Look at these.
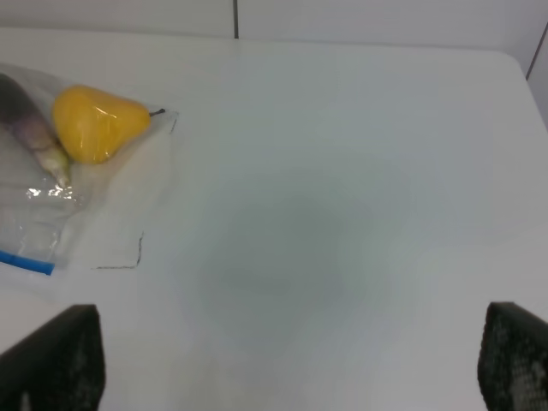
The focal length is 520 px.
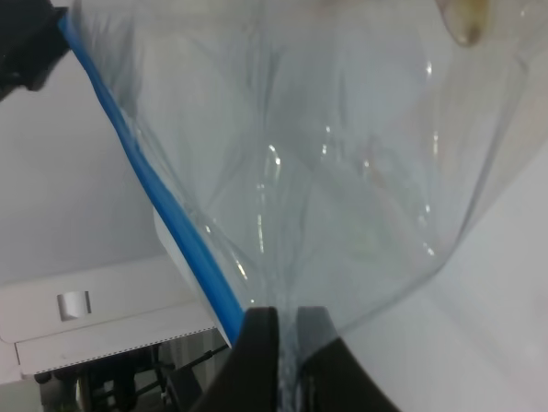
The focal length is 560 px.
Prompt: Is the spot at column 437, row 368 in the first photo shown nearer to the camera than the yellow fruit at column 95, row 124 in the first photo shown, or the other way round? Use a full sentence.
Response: The spot at column 437, row 368 in the first photo shown is closer to the camera.

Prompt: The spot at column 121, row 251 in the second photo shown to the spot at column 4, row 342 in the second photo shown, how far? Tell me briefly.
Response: Around 36.1cm, point to point.

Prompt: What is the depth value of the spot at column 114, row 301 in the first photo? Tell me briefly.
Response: Roughly 43.0cm from the viewpoint.

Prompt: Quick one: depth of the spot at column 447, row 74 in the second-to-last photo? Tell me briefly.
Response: Somewhere near 66.0cm.

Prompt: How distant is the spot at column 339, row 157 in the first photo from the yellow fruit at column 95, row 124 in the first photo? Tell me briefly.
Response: About 24.6cm.

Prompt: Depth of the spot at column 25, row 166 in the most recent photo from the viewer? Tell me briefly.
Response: Somewhere near 76.6cm.

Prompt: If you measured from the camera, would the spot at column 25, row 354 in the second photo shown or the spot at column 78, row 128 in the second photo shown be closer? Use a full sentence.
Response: It's the spot at column 78, row 128 in the second photo shown.

